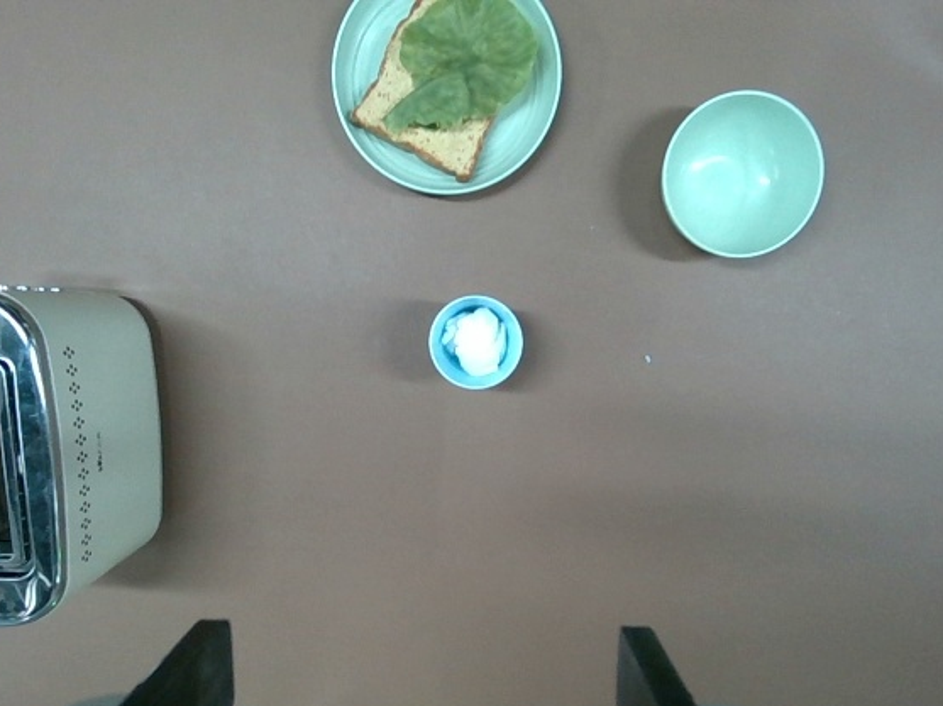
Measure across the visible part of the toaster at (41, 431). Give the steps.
Physical span ≈ 24.9 cm
Edges: (41, 286), (41, 615)
Span in the image = 615 − 286 = 329 px
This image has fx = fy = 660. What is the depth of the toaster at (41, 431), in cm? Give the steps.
Depth = focal length × physical span ÷ span in the image = 660 × 24.9 ÷ 329 = 50.0 cm
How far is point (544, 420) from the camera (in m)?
0.629
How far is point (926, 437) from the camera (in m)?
0.627
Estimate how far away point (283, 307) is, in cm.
61.4
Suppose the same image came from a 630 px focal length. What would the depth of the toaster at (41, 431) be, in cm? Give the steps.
Depth = focal length × physical span ÷ span in the image = 630 × 24.9 ÷ 329 = 47.7 cm
